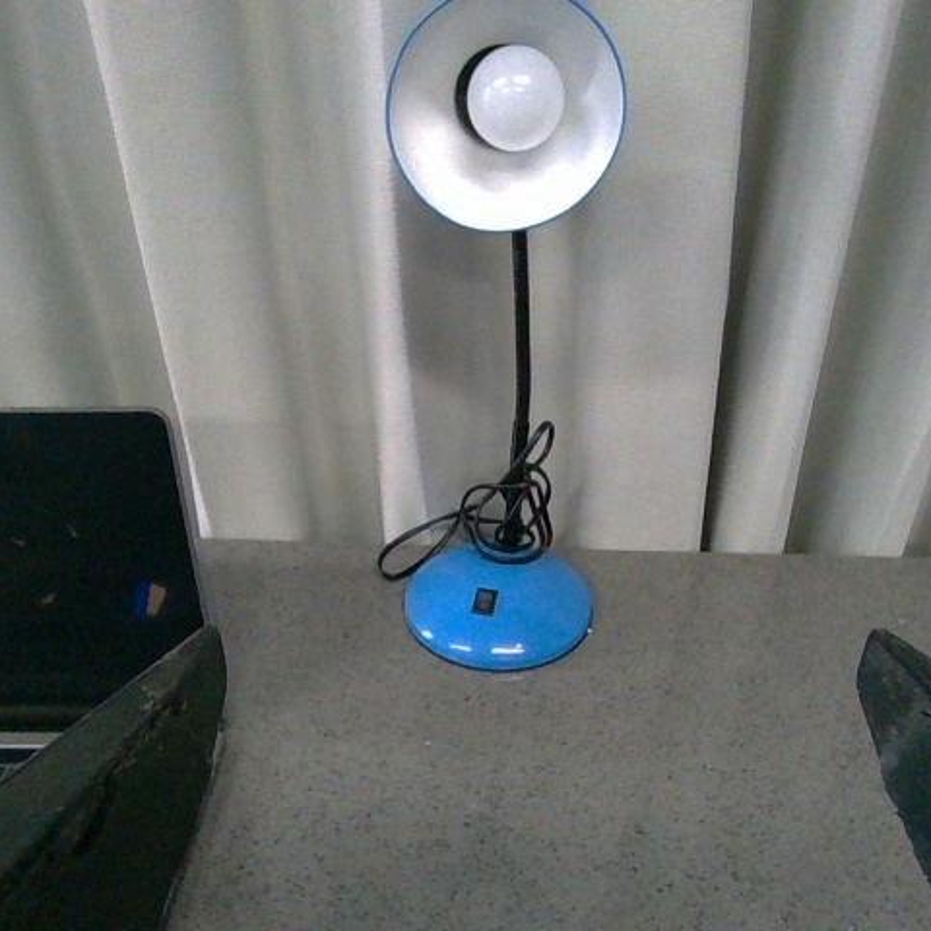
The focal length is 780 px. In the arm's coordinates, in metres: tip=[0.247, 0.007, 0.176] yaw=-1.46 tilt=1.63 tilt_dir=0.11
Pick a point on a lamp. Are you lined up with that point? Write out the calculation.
Lamp: pixel (499, 606)
Where the gripper would land if it went straight down: below the image
Gap right in the image ~ 0.011 m
Gap up in the image ~ 0.361 m
Image right, in the arm's axes = (cos(yaw), sin(yaw)) = (cos(-1.46), sin(-1.46)) = (0.111, -0.994)
Image up, in the arm's axes = (-sin(yaw), cos(yaw)) = (0.994, 0.111)
Move = gap right * image right + gap up * image up = 0.011 * (0.111, -0.994) + 0.361 * (0.994, 0.111) = (0.360, 0.029) m
New position = tip + move = (0.247, 0.007) + (0.360, 0.029) = (0.607, 0.036) m
Length of the move = sqrt(0.360**2 + 0.029**2) = 0.361 m
Lined up (within 0.02 m)? 0.361 >= 0.02, so no
